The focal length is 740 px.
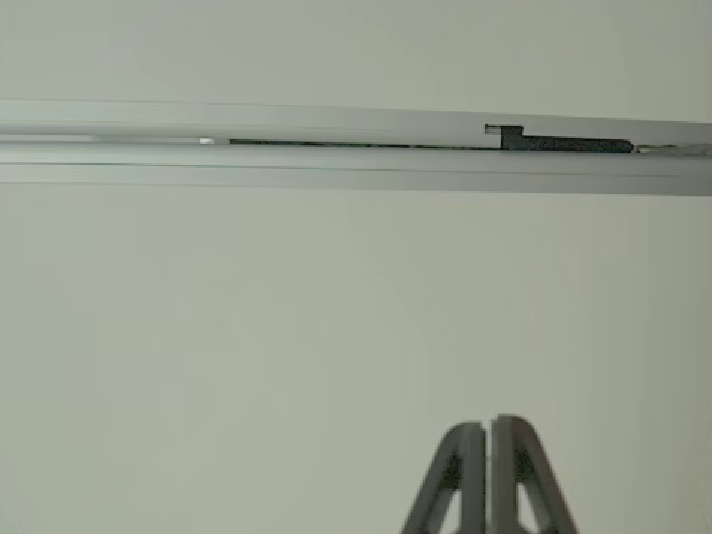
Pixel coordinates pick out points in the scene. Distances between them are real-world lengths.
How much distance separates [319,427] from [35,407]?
257mm

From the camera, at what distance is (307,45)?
54.0cm

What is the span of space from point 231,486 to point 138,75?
38.7 centimetres

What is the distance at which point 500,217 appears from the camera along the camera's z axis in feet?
1.88

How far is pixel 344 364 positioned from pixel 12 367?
0.956ft

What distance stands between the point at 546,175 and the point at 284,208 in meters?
0.20

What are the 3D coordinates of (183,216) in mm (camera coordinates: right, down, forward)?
(-133, -38, 614)

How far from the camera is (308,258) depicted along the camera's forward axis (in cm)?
61.1

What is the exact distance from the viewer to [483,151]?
1.820ft

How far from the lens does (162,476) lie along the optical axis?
0.74m

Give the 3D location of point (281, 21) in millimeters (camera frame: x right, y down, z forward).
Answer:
(-49, -169, 537)

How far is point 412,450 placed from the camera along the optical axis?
0.69 m

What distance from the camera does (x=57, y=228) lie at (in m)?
0.63

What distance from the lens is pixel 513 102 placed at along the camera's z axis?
0.54 metres

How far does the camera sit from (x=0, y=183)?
2.021ft

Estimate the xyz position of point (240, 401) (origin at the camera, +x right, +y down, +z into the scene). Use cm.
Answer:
(-10.3, 12.3, 68.4)

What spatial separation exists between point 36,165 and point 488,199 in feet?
1.12

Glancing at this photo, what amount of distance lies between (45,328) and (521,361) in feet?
1.34
